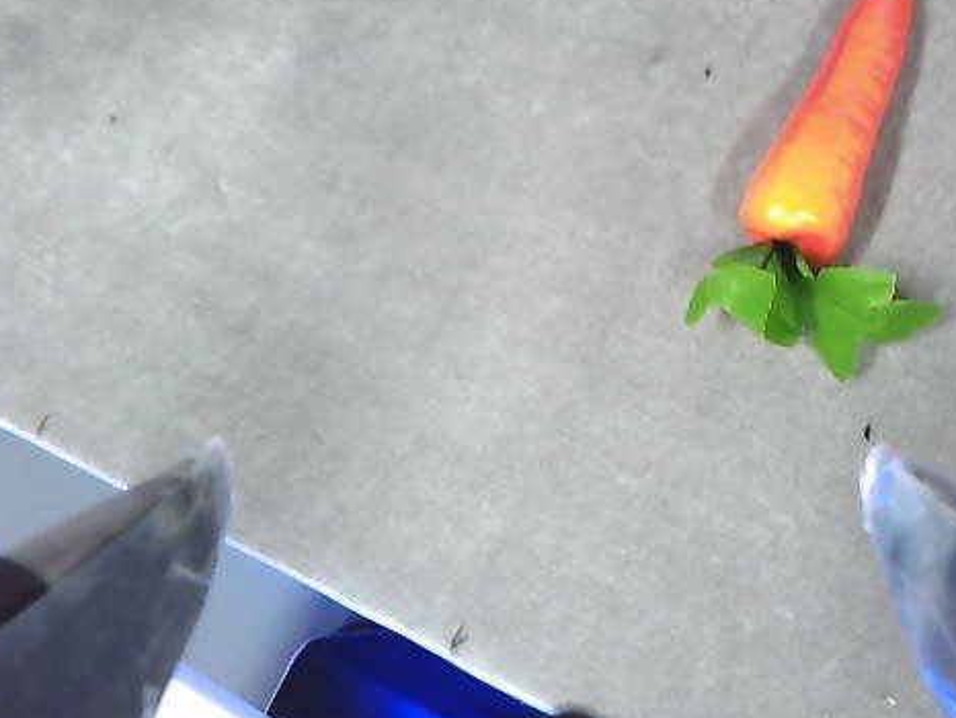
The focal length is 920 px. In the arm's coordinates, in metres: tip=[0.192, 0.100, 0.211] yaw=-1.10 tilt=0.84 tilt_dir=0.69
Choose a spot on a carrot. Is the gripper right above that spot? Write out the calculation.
Carrot: pixel (829, 146)
Where the gripper would land: (685, 623)
Gap right in the image ≈ 0.063 m
Gap up in the image ≈ 0.157 m
Image right, in the arm's axes = (cos(yaw), sin(yaw)) = (cos(-1.10), sin(-1.10)) = (0.454, -0.891)
Image up, in the arm's axes = (-sin(yaw), cos(yaw)) = (0.891, 0.454)
Move = gap right · image right + gap up · image up = 0.063 · (0.454, -0.891) + 0.157 · (0.891, 0.454) = (0.168, 0.015) m
Goal = tip + move = (0.192, 0.100) + (0.168, 0.015) = (0.360, 0.115) m
Length of the move = √(0.168² + 0.015²) = 0.169 m
Lined up (within 0.02 m)? 0.169 ≥ 0.02, so no
